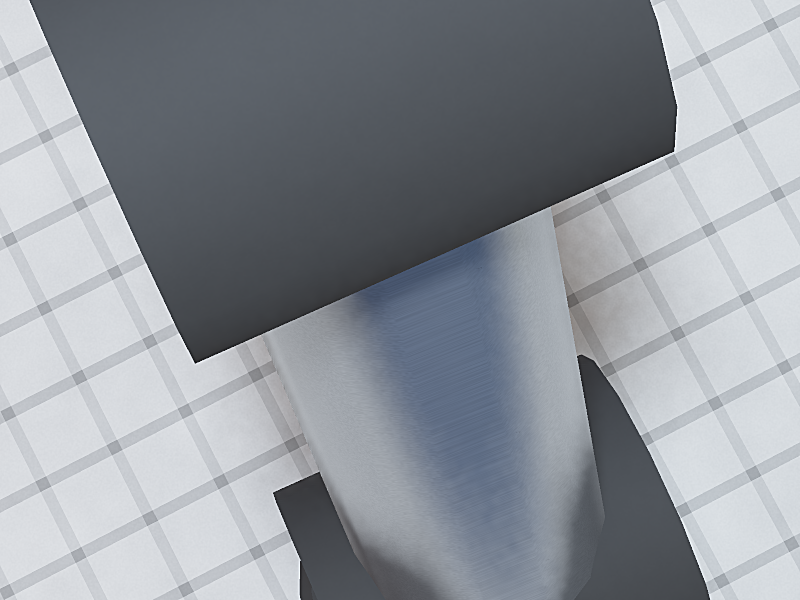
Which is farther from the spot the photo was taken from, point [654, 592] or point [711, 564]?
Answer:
The farther one is point [711, 564].
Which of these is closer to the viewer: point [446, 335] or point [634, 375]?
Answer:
Point [446, 335] is closest.
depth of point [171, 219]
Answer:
About 394 millimeters.
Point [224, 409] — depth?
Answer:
802 millimeters, roughly.
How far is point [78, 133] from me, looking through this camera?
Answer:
It's 816 millimeters away.
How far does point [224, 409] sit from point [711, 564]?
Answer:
The distance is about 170 millimeters.
